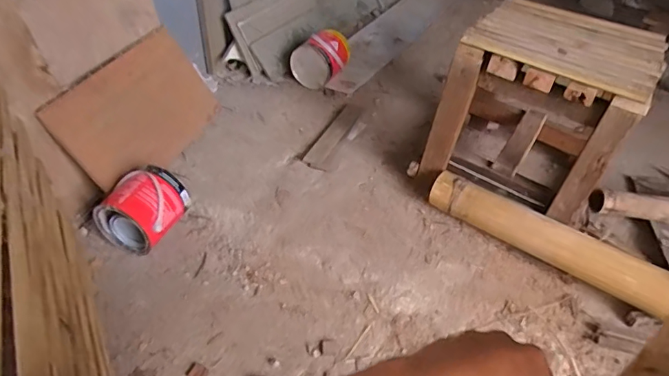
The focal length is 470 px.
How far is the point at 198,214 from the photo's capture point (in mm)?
1200

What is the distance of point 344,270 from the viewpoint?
42.75 inches

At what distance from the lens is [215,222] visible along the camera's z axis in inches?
46.91

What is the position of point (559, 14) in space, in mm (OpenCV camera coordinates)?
(544, -419, 1140)

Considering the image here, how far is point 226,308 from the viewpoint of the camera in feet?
3.350

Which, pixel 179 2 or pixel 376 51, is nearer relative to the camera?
pixel 179 2

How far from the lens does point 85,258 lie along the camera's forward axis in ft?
3.635

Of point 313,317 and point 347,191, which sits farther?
point 347,191

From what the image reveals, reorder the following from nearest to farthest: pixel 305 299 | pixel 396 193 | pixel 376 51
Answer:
pixel 305 299 → pixel 396 193 → pixel 376 51

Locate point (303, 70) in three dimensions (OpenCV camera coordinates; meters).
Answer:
(-0.104, -0.397, 1.592)

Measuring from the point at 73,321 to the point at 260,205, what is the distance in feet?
1.877

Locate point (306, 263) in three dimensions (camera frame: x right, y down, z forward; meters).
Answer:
(-0.065, 0.177, 1.106)

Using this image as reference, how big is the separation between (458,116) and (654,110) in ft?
3.117

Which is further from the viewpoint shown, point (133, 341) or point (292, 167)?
point (292, 167)

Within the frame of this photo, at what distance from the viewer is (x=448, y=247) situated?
3.673 feet

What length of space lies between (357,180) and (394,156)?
0.493ft

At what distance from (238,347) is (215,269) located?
22.4cm

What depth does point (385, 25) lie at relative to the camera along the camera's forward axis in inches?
82.12

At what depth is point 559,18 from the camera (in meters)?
1.121

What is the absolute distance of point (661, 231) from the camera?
3.710 ft

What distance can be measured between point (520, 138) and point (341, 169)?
48.0 centimetres

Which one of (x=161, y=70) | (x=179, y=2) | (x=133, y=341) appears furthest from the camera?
(x=179, y=2)

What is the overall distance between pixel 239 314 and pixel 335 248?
269 millimetres
